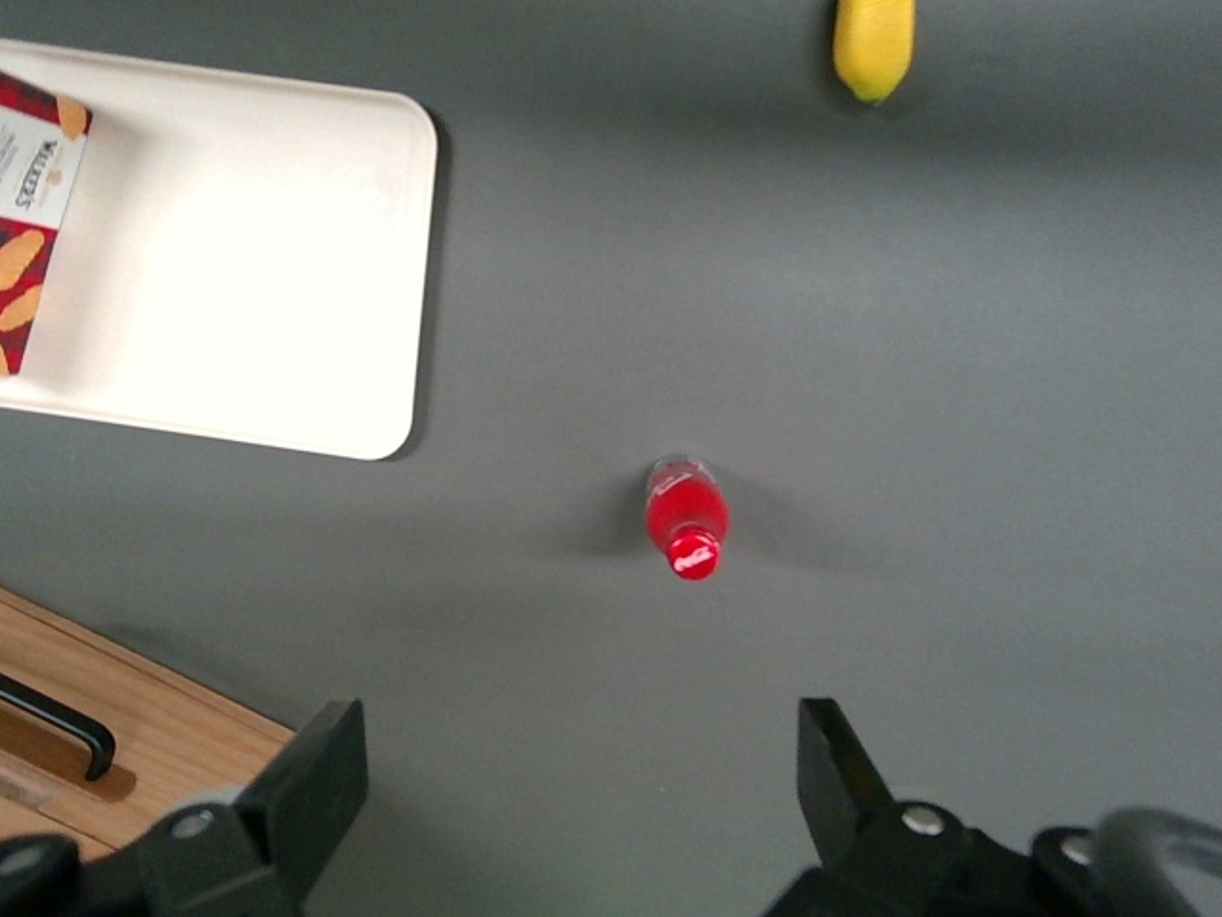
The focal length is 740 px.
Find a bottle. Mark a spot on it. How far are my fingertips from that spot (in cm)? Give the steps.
Where the fingertips would meet: at (573, 712), depth ≈ 15.5 cm
Bottle: at (684, 505), depth ≈ 42.2 cm
Forward = object depth - fingertip depth = 42.2 - 15.5 = 26.7 cm
Right of the fingertips ≈ 4.7 cm
Down from the fingertips ≈ -2.7 cm
Distance = √(forward² + right² + down²) = √(26.7² + 4.7² + (-2.7)²) = 27.2 cm
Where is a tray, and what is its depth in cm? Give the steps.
Location: (235, 281)
Edge pixels: (179, 429), (227, 74)
Apparent size = √((227 - 179)² + (429 - 74)²) = 358 px
True size ≈ 27.0 cm
Distance = focal length · true size / apparent size = 740 · 27.0 / 358 = 55.8 cm
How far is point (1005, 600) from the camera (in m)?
0.58
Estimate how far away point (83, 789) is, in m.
0.48
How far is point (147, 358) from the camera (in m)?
0.57
